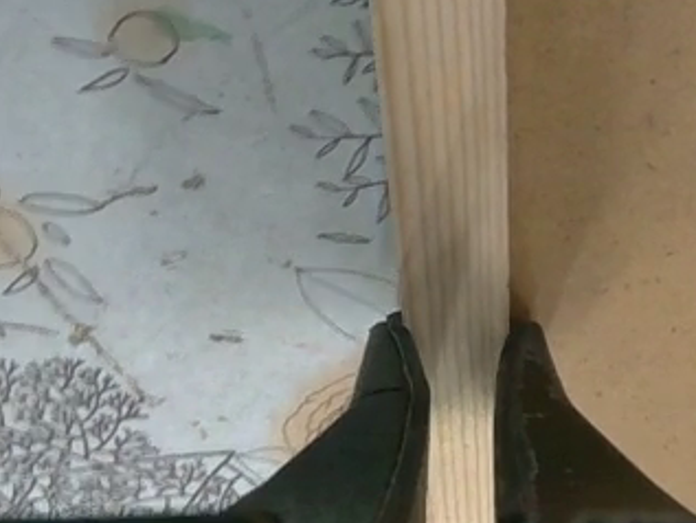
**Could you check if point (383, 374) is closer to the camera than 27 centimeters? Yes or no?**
Yes.

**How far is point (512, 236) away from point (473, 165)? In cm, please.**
~2.2 centimeters

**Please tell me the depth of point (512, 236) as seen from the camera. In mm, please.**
Looks like 141 millimeters.

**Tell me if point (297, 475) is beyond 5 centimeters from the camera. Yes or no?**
Yes.

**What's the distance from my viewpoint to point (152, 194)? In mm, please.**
About 144 millimeters.

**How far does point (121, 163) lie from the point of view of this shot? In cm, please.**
Maybe 14.1 centimeters.

